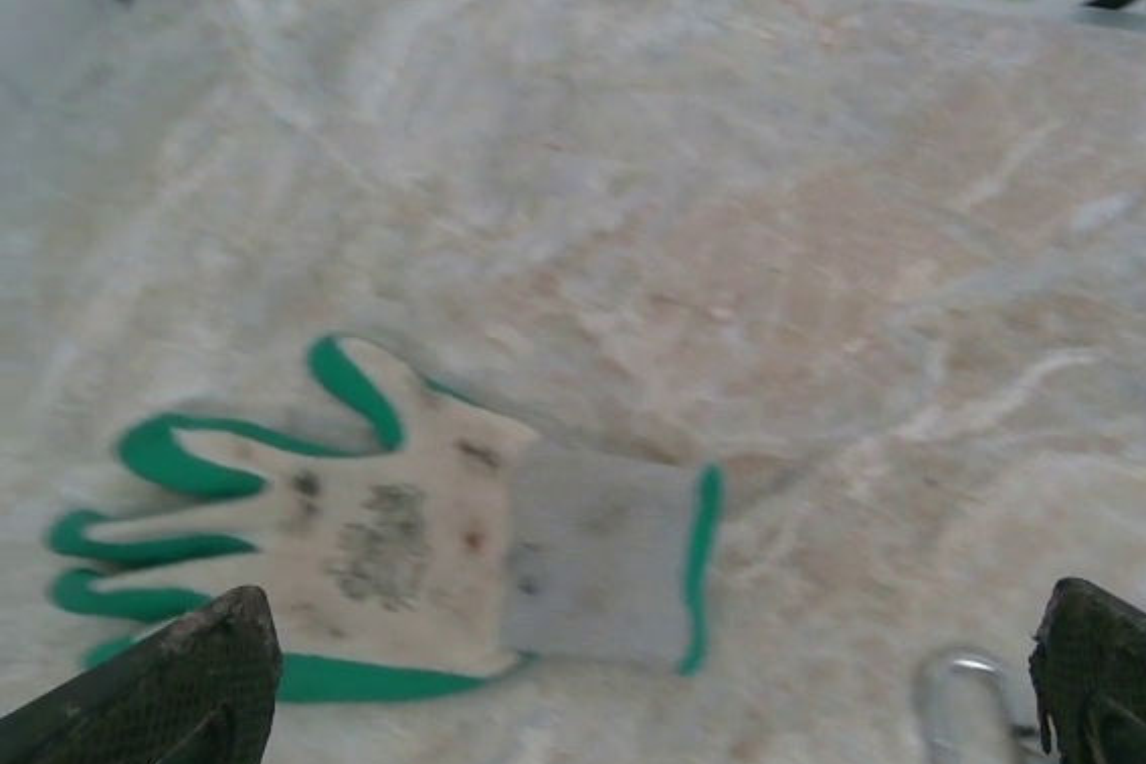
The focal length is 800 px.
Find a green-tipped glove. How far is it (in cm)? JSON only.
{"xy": [455, 554], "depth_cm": 26.4}
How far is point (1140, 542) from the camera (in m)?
0.271
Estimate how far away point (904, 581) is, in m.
0.268
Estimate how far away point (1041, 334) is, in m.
0.312
